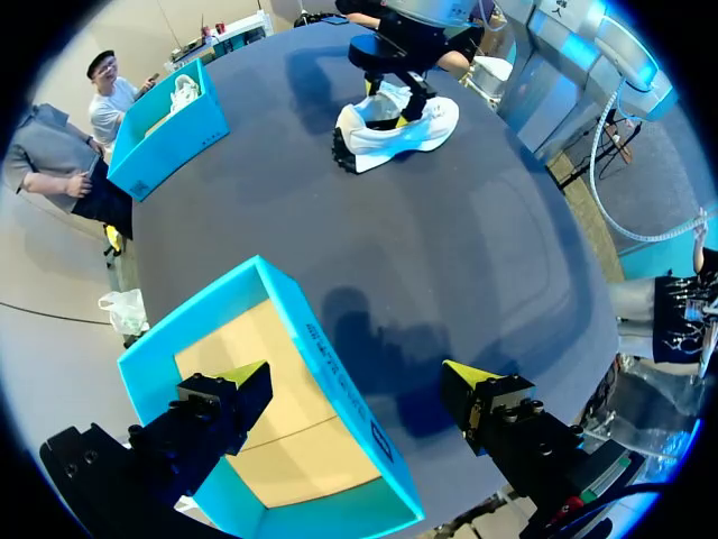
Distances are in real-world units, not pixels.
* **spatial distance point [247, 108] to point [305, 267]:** 47.1 cm
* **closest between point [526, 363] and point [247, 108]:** point [526, 363]
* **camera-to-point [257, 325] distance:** 34.4 cm
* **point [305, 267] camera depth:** 36.7 cm
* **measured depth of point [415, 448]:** 30.8 cm
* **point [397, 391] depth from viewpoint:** 32.9 cm
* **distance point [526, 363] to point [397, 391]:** 25.2 cm
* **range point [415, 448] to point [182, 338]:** 41.2 cm
